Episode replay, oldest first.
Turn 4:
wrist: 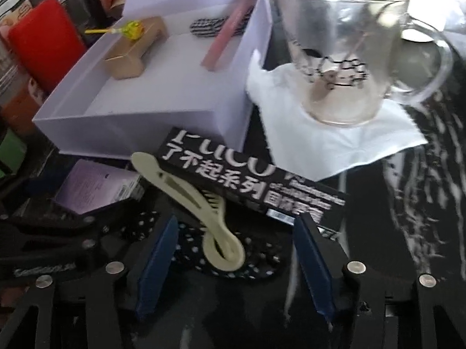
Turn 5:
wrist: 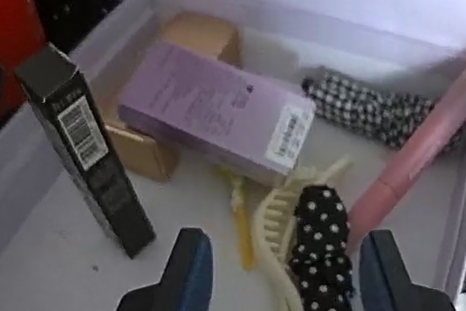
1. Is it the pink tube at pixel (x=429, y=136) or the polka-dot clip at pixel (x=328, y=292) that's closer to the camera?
Going with the polka-dot clip.
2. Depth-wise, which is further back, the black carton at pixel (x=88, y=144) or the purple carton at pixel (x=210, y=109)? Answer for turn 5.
The purple carton is the farther one.
